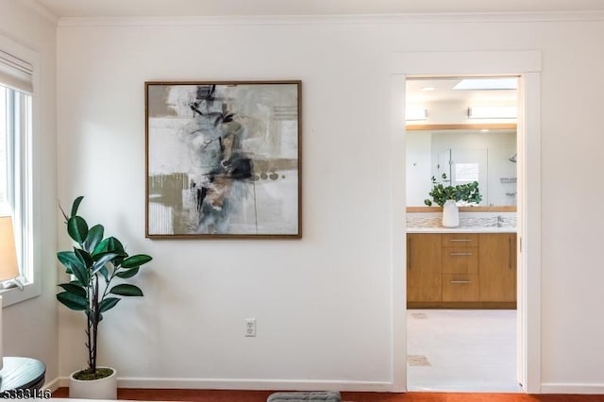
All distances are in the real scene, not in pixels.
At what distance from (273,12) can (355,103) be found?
2.54 feet

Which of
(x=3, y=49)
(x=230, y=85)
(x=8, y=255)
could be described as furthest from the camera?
(x=230, y=85)

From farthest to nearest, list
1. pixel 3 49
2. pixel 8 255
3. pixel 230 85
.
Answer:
pixel 230 85 → pixel 3 49 → pixel 8 255

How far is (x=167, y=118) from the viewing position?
3129 millimetres

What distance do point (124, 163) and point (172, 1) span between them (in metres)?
1.08

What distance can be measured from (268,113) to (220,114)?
0.32m

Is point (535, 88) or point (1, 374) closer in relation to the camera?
point (1, 374)

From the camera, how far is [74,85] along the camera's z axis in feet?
10.4

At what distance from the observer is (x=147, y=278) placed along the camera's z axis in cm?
316

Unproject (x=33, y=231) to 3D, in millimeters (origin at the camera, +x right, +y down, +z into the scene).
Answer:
(-1650, 188, 2926)

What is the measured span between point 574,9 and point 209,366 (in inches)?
128

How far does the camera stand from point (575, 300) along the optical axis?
10.0ft

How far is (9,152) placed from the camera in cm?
283

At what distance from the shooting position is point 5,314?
105 inches

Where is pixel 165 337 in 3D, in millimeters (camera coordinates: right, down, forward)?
(-908, 908, 3170)

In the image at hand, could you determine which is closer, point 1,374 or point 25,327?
point 1,374

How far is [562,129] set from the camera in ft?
10.00

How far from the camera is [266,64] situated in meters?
3.12

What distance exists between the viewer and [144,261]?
2918 mm

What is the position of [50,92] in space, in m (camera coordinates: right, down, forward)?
(-1.64, -0.71, 3.10)

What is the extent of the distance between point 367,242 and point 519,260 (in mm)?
1022

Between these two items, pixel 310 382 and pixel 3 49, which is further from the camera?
pixel 310 382

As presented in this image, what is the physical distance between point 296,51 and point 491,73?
49.6 inches
